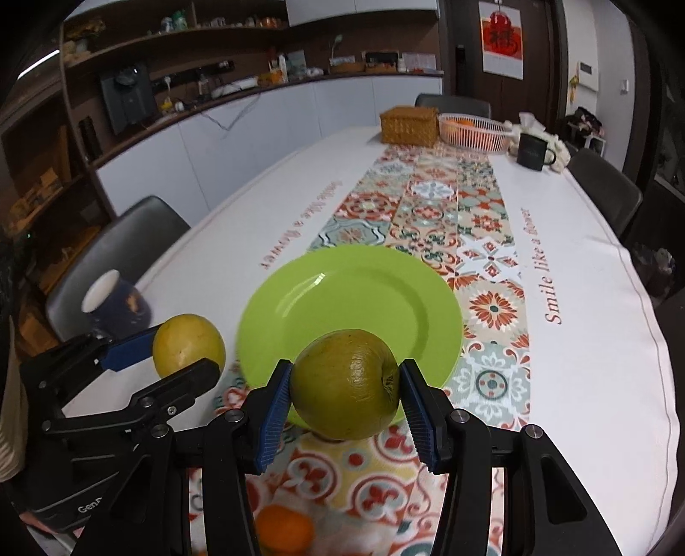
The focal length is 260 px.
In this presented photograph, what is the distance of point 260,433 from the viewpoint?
7.1 cm

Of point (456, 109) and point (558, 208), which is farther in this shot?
point (456, 109)

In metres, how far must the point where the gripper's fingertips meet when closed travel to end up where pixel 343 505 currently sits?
0.124

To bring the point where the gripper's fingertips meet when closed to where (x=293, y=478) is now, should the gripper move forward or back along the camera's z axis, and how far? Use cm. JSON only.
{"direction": "forward", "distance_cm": 4.0}

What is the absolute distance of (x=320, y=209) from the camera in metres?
0.438

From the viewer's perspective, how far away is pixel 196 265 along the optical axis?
377mm

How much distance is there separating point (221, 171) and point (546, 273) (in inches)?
48.90

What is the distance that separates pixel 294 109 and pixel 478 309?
1663 mm

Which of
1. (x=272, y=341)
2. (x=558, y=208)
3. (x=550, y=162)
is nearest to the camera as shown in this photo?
(x=272, y=341)

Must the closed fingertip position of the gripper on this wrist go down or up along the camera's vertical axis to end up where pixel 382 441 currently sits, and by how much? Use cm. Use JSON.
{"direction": "down", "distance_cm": 8.0}

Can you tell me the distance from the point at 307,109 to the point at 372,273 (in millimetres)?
1717

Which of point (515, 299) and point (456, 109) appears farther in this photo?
point (456, 109)

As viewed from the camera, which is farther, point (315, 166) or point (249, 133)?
point (249, 133)

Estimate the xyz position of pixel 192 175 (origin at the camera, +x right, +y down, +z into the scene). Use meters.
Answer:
(-0.642, -0.498, 0.883)

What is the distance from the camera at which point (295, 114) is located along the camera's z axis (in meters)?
1.362

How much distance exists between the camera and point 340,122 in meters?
1.622

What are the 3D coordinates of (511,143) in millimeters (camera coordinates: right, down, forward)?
(507, -465, 598)

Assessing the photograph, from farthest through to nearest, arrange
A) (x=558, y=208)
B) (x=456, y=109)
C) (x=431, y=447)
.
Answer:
(x=456, y=109)
(x=558, y=208)
(x=431, y=447)

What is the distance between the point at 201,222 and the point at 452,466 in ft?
1.895

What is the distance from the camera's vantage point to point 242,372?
21.8 centimetres

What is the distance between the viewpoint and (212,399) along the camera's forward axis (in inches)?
8.72

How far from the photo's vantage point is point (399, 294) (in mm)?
278

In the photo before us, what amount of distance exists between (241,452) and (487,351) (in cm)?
23.4

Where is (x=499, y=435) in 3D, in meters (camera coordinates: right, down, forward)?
(0.051, 0.047, 0.068)

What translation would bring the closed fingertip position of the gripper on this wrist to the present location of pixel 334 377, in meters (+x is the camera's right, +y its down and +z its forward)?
(-0.006, -0.005, -0.030)

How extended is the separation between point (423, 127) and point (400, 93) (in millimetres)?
1125

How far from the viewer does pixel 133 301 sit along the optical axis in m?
0.264
